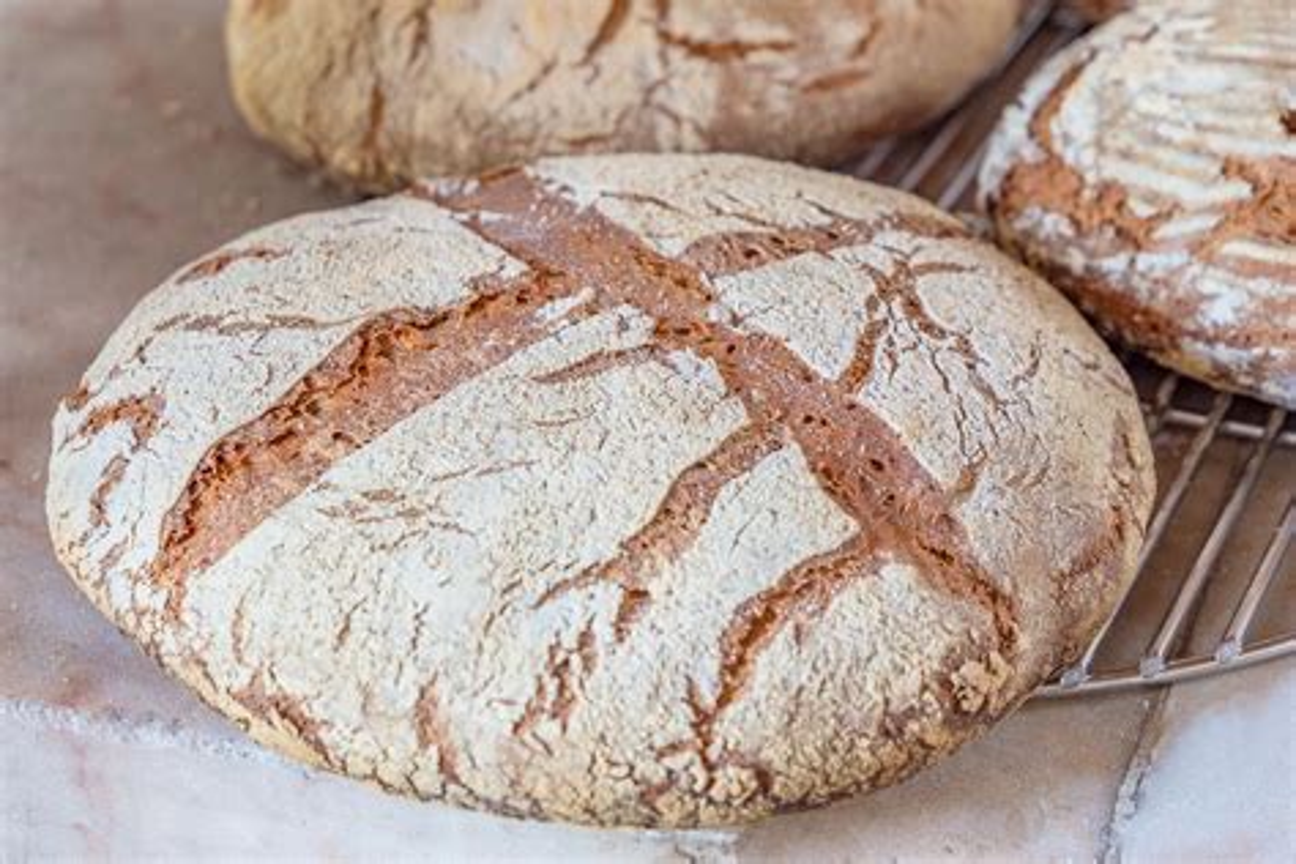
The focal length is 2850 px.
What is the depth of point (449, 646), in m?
0.619
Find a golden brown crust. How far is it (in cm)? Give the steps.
Location: (608, 485)
Edge pixels: (50, 485), (1149, 485)
Size in the image = 1149 − 50 = 1099 px
True size ≈ 25.0 cm
Depth = focal length × true size ÷ size in the image = 2850 × 25.0 ÷ 1099 = 64.8 cm
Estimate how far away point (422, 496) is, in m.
0.639
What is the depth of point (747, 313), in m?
0.682
